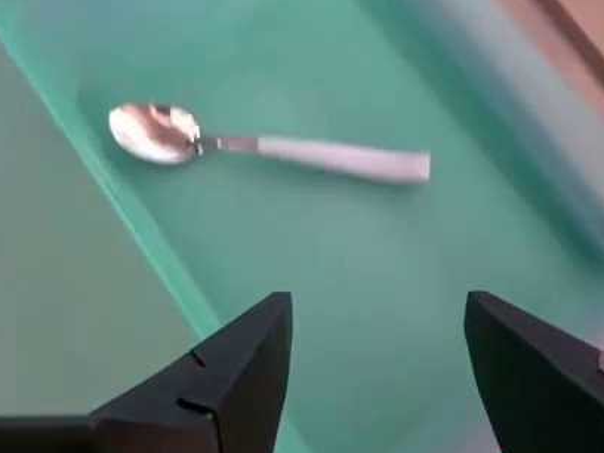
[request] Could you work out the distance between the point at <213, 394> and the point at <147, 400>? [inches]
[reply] They're about 0.3 inches apart.
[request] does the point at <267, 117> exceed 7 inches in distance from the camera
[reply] yep
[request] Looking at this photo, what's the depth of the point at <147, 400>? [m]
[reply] Roughly 0.062 metres from the viewpoint.
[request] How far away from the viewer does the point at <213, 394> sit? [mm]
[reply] Close to 63 millimetres.
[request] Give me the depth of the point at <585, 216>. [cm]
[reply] Maybe 22.9 centimetres.
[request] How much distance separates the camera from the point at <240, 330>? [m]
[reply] The camera is 0.084 metres from the point at <240, 330>.
